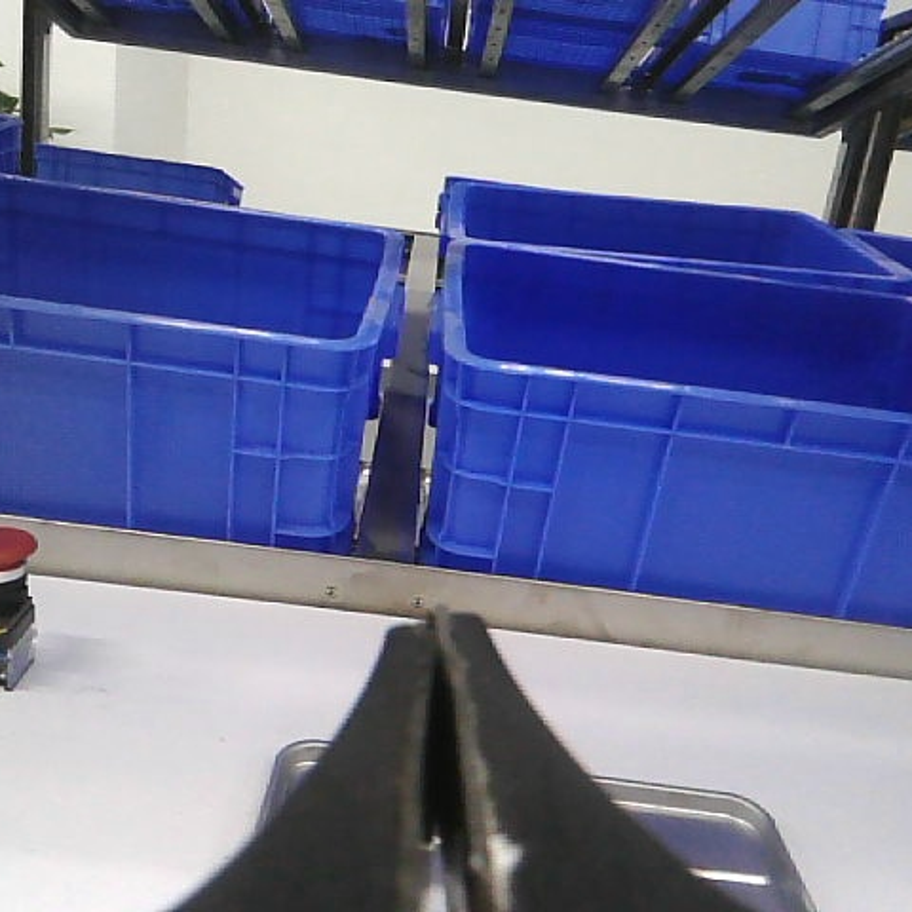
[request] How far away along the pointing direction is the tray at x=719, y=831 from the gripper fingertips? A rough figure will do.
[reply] Around 0.25 m forward.
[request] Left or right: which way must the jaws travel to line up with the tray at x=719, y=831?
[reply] For the tray at x=719, y=831, it's right.
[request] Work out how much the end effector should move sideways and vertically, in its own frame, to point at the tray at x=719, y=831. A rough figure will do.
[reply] Shift 0.13 m right and 0.25 m down.
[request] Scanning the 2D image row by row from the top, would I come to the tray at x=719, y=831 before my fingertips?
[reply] No.
